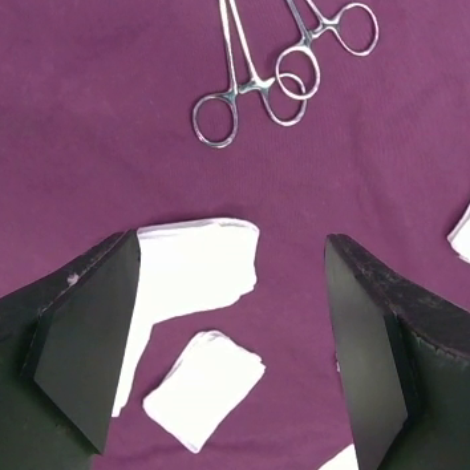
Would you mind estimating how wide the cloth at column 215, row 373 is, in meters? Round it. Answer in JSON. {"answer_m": 0.07}
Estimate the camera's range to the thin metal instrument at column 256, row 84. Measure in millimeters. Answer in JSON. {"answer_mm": 269}
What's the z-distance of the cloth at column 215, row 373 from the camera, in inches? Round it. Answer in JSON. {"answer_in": 12}
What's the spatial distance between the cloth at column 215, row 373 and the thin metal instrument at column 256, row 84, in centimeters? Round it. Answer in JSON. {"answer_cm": 17}
